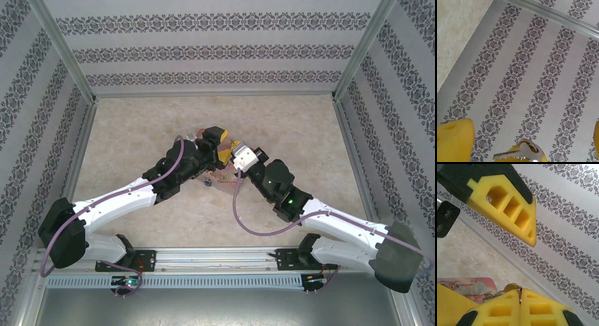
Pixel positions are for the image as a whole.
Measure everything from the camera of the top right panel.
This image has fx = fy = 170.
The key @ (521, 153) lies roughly 2 centimetres from the fingertips.
